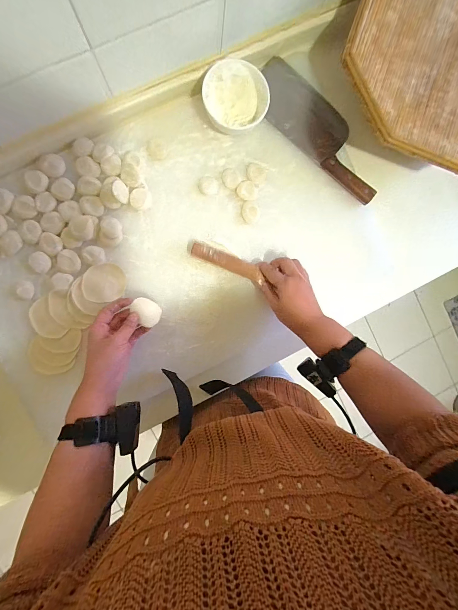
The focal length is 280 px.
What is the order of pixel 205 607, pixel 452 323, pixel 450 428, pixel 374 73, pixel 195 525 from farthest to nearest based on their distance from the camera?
pixel 452 323, pixel 374 73, pixel 450 428, pixel 195 525, pixel 205 607

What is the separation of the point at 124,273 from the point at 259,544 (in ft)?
1.47

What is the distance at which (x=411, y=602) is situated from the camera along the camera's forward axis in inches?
6.34

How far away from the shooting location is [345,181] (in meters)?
0.55

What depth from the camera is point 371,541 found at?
19.2 cm

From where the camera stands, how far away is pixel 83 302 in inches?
20.24

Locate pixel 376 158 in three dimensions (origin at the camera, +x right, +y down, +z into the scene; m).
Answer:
(0.292, -0.290, 0.552)

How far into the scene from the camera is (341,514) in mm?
211

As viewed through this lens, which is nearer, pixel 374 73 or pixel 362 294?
pixel 374 73

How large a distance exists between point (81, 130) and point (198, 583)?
0.64 m

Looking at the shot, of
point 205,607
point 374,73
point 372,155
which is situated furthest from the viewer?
point 372,155

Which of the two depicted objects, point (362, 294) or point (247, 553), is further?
point (362, 294)

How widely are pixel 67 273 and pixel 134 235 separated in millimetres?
138

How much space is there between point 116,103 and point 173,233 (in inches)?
9.71

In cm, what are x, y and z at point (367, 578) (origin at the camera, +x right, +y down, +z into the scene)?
(8.6, 17.1, 17.4)

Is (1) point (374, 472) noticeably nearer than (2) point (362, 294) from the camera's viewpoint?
Yes

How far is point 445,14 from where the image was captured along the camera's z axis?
0.47 meters

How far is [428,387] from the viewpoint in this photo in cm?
148.0

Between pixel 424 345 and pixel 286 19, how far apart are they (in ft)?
4.97

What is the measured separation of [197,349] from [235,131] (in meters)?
0.41

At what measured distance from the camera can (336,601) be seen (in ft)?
0.55

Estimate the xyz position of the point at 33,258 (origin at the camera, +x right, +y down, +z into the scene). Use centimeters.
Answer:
(-35.3, -8.4, 50.4)

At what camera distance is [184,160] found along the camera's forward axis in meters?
0.53
